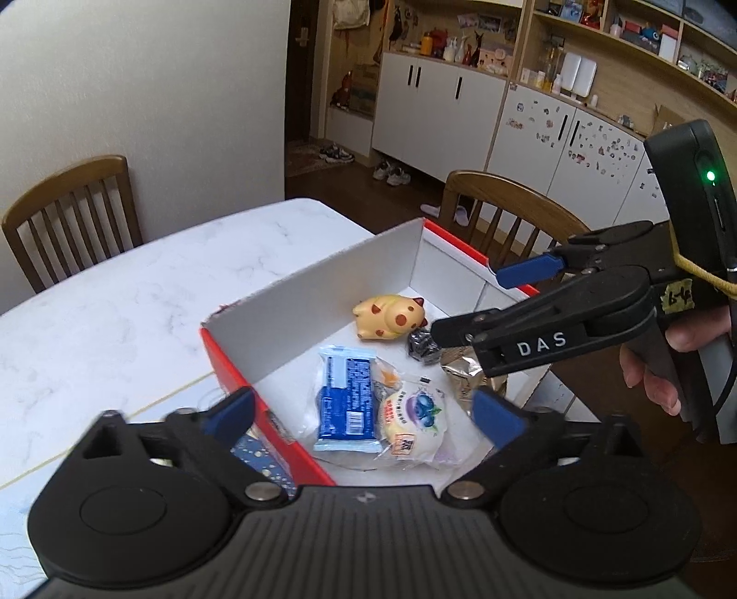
Going straight from the blue wrapped snack seen at column 346, row 401 to the spot at column 216, row 162 covers 110 centimetres.
The camera's distance to the box seen at column 322, row 295 comes out to 34 centimetres.
Depth-wise, of the spot at column 582, row 375 and the spot at column 216, row 162, the nearer is the spot at column 216, row 162.
